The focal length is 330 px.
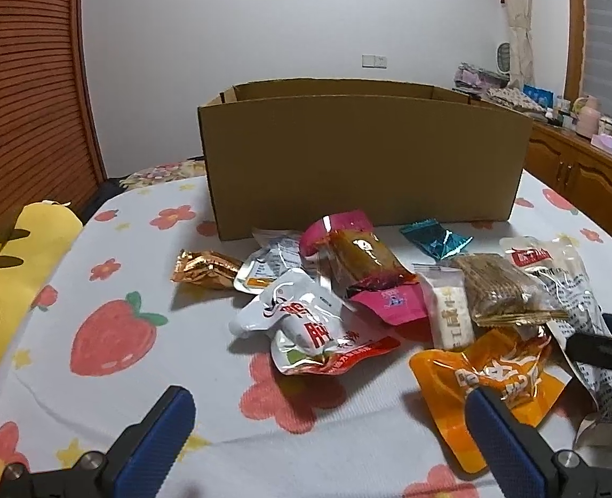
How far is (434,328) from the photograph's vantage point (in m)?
0.170

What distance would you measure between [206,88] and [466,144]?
2003mm

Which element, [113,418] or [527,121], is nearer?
[113,418]

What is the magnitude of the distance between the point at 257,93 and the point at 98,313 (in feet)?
1.152

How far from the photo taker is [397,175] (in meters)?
0.276

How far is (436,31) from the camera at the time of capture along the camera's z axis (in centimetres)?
179.6

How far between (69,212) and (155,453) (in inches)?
26.28

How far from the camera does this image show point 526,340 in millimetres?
157

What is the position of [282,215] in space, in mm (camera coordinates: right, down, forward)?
(-21, -29, 286)

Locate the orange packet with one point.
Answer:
(491,379)

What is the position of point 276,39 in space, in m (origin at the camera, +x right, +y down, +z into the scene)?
(-0.211, -1.319, 1.755)

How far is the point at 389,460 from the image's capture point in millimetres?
124

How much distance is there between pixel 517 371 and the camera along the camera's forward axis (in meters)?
0.136

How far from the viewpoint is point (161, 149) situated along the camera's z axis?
6.570 feet

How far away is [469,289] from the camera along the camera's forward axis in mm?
174

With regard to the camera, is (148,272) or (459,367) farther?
(148,272)

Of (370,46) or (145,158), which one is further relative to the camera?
(145,158)

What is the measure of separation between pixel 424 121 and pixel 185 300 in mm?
235

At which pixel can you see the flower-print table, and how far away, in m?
(315, 481), 0.118 m
